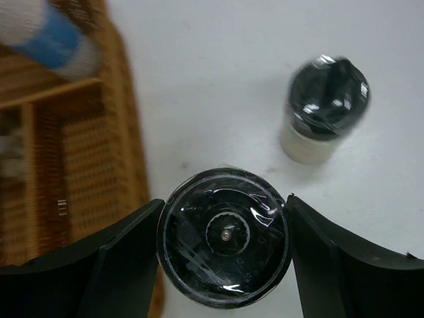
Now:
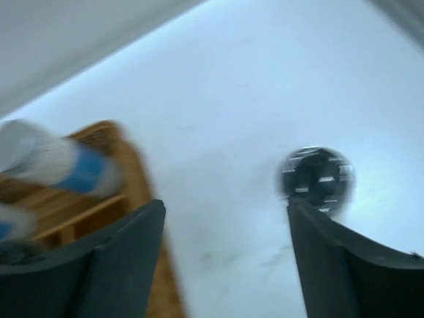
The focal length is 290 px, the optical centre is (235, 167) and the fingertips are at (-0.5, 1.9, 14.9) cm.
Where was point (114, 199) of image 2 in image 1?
[86, 81]
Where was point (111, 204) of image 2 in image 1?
[82, 87]
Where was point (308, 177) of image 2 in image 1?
[321, 92]
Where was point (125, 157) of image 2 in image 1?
[106, 35]
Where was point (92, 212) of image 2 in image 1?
[58, 92]
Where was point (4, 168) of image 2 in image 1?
out of view
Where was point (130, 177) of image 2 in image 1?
[110, 62]
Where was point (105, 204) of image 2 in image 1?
[75, 86]
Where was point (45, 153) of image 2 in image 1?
out of view
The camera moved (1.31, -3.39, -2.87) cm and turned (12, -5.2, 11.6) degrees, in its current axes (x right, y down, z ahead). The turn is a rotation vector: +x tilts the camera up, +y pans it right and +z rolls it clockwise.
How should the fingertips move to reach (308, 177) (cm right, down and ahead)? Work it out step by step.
Match in image 1: (321, 92)
Lens distortion: small
With the camera's turn undone = (321, 92) rotated by (-12, 5.2, -11.6) degrees = (336, 135)
Disparity in y = 135 - 177 = -42 px
Pixels from centre = 135 - 167 = -32 px
Depth = (focal length × move down - pixels from centre × move ahead) / disparity = (290 × (-3.39) - (-32) × (-2.87)) / (-42) = (-983.1 - 91.84) / (-42) = -1074.94 / (-42) = 25.6 cm
Right of the camera = (x - centre x) × depth / focal length = (308 - 235) × 25.6 / 290 = 6.4 cm
Down from the camera = (y - centre y) × depth / focal length = (177 - 167) × 25.6 / 290 = 0.9 cm
Offset = (right, down, depth) - fingertips = (6.4, 0.9, 25.6) - (-0.5, 1.9, 14.9) = (6.9, -1.0, 10.7) cm
If I closed now, would that point be between the fingertips? no
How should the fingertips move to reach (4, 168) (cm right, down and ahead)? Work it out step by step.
Match in image 1: out of view, so can't triangulate
Depth ≈ 28.2 cm
Right of the camera ≈ -22.8 cm
Down from the camera ≈ 0.1 cm
Offset = (right, down, depth) - fingertips = (-22.8, 0.1, 28.2) - (-0.5, 1.9, 14.9) = (-22.3, -1.8, 13.3) cm
If I closed now, would that point be between the fingertips? no
